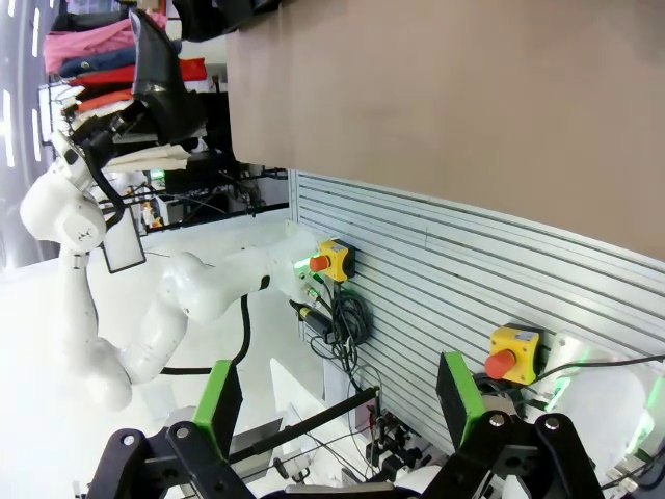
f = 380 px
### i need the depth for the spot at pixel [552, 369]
Roughly 50.0 cm.

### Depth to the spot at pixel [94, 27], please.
Estimated at 151.0 cm.

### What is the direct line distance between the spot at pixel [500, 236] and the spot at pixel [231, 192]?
Estimated: 330.4 cm.

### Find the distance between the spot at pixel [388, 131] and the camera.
Approximately 53.2 cm.

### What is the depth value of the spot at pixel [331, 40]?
It's 57.3 cm away.

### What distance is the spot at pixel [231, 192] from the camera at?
It's about 356.5 cm away.

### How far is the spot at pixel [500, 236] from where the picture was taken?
Its depth is about 56.7 cm.

